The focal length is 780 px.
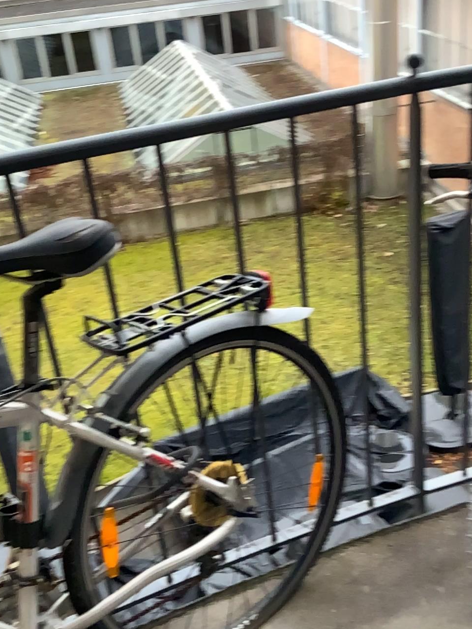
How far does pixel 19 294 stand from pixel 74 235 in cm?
13

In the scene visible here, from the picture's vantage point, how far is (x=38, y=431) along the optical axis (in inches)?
48.6

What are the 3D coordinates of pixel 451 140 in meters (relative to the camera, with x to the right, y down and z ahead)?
(0.42, -0.34, 1.53)

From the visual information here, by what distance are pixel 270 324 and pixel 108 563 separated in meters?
0.53

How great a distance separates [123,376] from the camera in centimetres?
131

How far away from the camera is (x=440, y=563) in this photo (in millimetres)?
1719

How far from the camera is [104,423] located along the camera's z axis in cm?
126

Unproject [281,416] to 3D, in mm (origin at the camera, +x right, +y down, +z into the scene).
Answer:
(93, 208, 1587)

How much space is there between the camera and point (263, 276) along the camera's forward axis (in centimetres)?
154

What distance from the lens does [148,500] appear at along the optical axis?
145cm

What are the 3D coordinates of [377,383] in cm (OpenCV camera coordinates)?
(32, 15, 175)

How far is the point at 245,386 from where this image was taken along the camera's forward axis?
1.52 metres

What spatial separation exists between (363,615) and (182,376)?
668 millimetres

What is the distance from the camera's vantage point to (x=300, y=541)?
175 cm

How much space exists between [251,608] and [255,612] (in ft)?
0.04

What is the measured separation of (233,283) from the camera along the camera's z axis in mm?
1417
